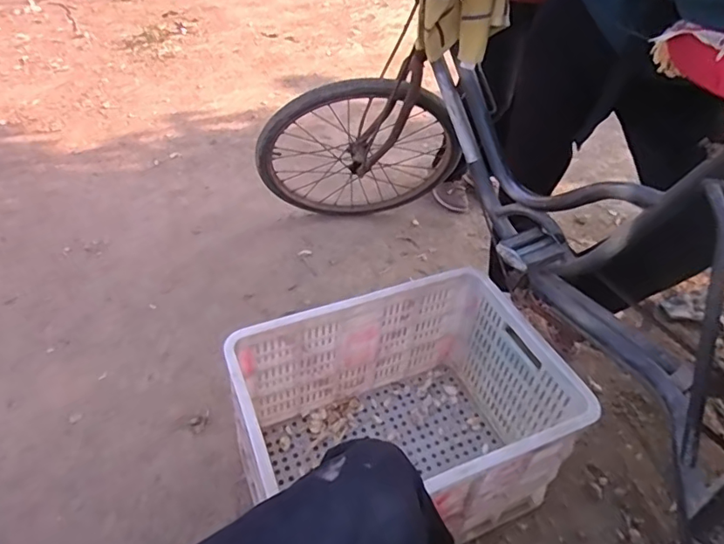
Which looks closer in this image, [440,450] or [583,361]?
[440,450]

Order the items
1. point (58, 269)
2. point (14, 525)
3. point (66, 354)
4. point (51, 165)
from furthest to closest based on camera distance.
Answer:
point (51, 165)
point (58, 269)
point (66, 354)
point (14, 525)

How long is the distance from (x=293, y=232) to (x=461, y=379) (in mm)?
672

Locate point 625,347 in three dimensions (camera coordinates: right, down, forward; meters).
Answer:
(0.462, 0.126, 0.965)

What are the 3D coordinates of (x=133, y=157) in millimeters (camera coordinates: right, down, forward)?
(-854, -427, 1851)

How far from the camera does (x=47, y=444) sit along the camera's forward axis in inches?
40.14

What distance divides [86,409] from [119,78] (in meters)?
1.816

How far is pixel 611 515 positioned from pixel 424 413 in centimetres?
36.7

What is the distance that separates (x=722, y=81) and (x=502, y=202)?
0.514 m

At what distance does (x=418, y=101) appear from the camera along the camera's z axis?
1218 millimetres

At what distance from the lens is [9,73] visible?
2.226m

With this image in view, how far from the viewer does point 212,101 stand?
88.86 inches

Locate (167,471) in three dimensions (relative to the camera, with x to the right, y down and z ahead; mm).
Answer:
(-374, 376, 1021)

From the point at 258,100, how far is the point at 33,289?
1359 millimetres

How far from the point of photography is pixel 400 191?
5.476 ft

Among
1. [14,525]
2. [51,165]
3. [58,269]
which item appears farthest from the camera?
[51,165]

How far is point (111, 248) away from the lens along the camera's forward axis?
4.695 feet

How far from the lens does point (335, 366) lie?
1061 millimetres

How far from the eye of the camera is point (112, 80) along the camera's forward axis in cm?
231.3

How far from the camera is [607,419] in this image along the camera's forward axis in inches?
44.94

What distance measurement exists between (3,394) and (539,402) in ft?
3.523

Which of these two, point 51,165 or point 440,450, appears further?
point 51,165

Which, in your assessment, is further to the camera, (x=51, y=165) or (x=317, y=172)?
(x=51, y=165)
